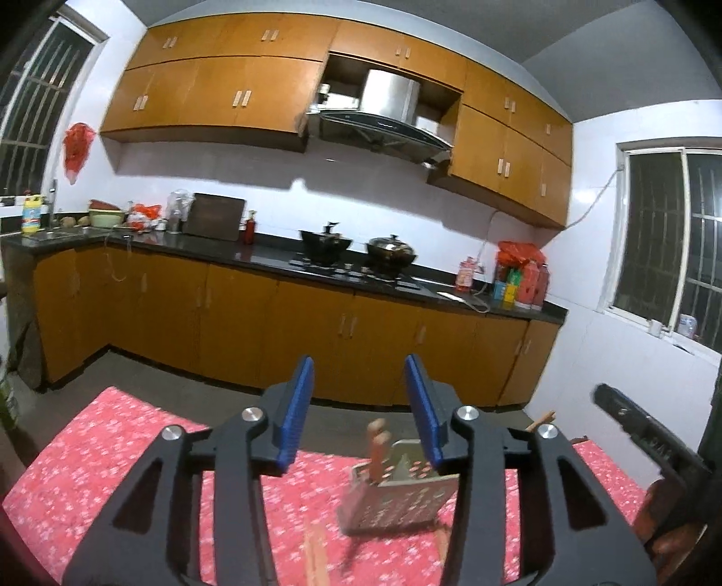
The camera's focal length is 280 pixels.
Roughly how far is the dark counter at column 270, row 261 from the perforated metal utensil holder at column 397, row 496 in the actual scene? Approximately 1.25 meters.
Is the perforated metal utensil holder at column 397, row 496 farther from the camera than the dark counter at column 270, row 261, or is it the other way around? The dark counter.
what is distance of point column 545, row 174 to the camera Approximately 1.53 meters.
